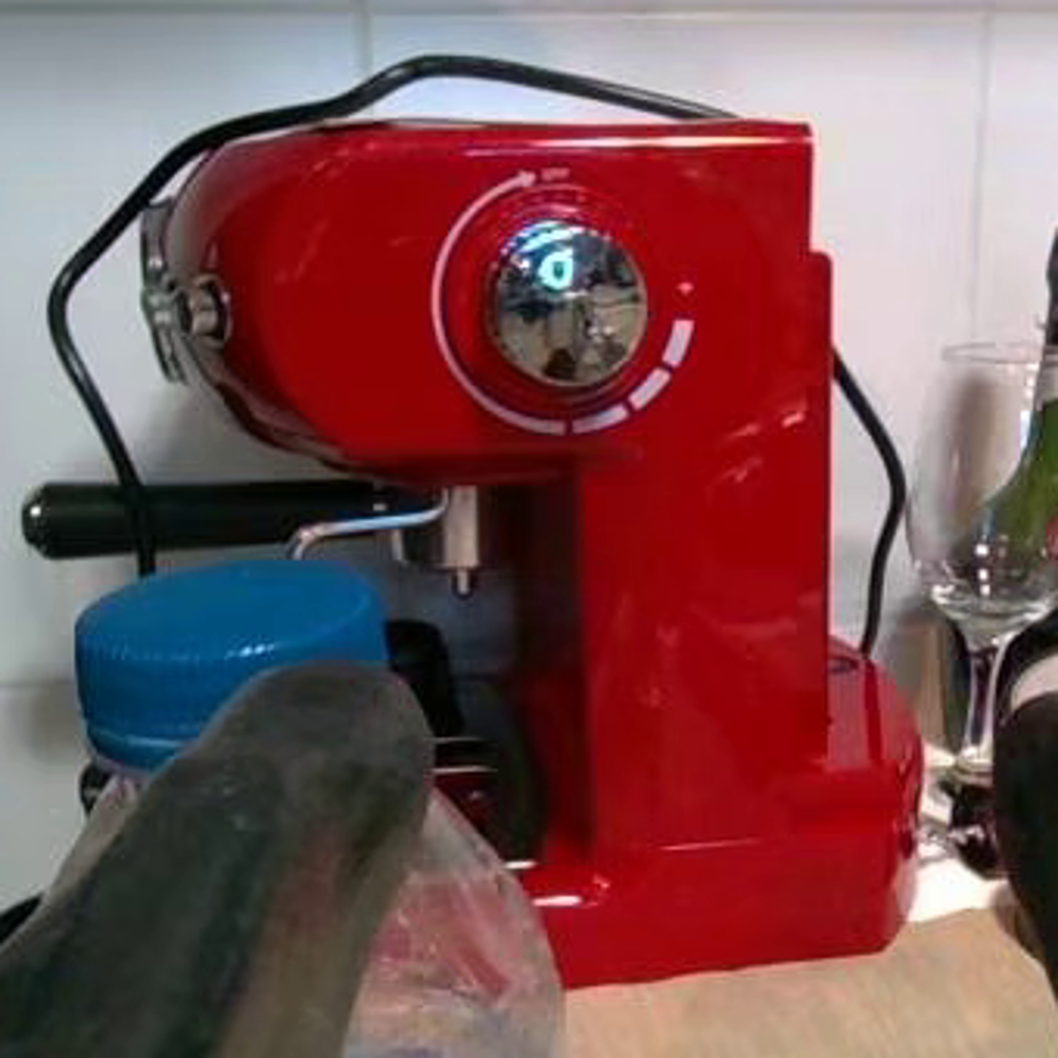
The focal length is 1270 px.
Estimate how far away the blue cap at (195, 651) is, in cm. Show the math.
True size ≈ 3.1 cm
Edges: (81, 704), (358, 576)
Apparent size = sqrt((358 - 81)^2 + (704 - 576)^2) = 305 px
Distance from the camera = focal length * true size / apparent size = 1270 * 3.1 / 305 = 12.9 cm
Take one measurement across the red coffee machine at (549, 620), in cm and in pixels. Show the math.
True size ≈ 28.1 cm
Edges: (461, 127), (614, 978)
Apparent size = sqrt((614 - 461)^2 + (978 - 127)^2) = 865 px
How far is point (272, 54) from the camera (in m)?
0.54
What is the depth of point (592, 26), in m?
0.56
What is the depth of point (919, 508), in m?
0.54
